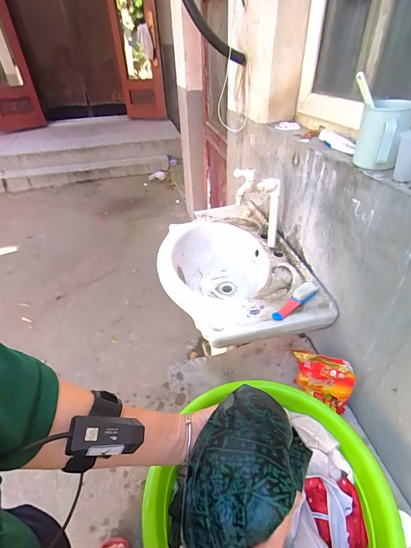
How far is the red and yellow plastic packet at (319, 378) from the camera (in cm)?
73.6
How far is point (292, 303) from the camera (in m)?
0.71
